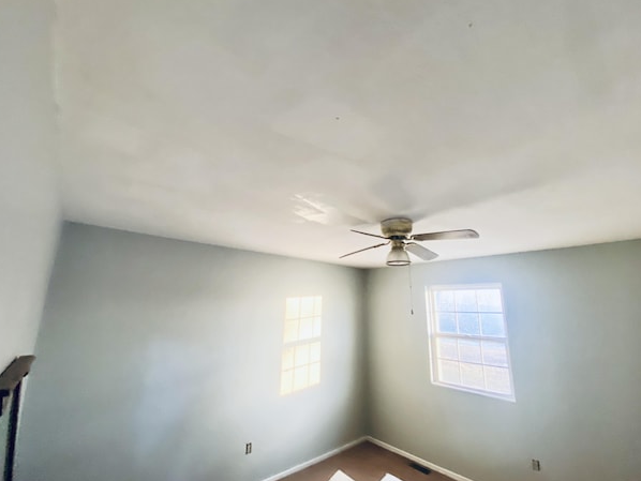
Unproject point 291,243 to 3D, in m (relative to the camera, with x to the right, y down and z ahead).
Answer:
(-0.34, 0.04, 3.27)

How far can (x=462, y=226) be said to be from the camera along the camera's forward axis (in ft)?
8.22

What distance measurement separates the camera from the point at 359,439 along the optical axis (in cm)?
465

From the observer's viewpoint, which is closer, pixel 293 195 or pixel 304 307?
pixel 293 195

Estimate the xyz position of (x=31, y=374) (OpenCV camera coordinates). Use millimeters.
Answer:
(-2315, 1075, 2295)

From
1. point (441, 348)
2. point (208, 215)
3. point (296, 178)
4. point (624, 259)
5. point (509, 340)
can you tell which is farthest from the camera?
point (441, 348)

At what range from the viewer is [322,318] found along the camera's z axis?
14.8 feet

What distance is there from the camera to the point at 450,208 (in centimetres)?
207

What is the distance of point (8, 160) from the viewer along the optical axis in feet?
2.35

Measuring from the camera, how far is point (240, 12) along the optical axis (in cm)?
75

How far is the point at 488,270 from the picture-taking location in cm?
384

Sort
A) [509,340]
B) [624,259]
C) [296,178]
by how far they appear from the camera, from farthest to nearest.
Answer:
[509,340], [624,259], [296,178]

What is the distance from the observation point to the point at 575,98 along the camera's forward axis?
101 centimetres

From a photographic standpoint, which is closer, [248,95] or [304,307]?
[248,95]

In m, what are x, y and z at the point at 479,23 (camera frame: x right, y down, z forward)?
(0.42, -0.58, 0.77)

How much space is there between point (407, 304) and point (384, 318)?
1.68ft

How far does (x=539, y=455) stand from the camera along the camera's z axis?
10.4 ft

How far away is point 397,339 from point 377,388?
92 centimetres

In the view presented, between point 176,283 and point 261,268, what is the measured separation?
1.06 metres

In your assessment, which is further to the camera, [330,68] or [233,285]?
[233,285]

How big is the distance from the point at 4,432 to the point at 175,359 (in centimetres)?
151

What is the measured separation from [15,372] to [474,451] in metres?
4.53

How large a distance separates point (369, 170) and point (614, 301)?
129 inches
